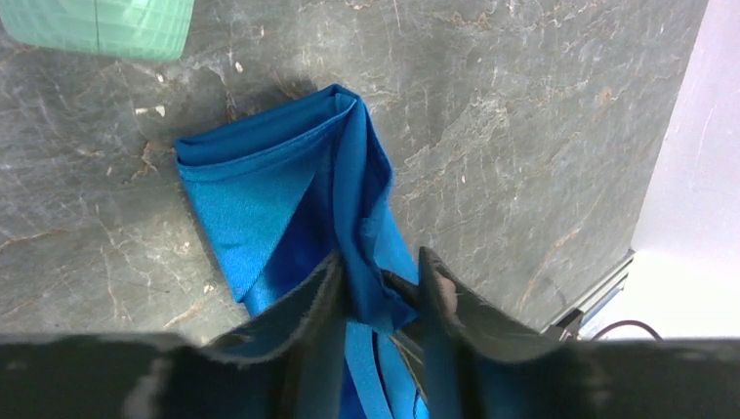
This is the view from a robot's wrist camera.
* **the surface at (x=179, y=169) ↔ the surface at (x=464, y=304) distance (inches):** 4.3
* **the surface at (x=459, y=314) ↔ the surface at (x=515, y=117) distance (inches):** 9.3
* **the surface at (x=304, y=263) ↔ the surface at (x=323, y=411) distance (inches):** 3.9
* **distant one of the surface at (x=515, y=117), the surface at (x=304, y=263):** surface at (x=515, y=117)
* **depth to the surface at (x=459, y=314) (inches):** 3.4
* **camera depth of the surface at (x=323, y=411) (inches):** 3.2
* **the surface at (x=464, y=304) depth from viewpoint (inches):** 3.6
